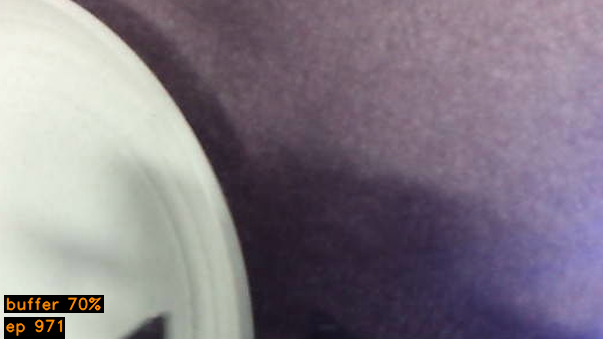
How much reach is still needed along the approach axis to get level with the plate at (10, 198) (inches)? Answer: 1.9 inches
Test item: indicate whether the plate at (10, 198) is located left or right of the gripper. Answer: left
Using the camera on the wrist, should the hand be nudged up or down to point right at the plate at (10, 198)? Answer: up
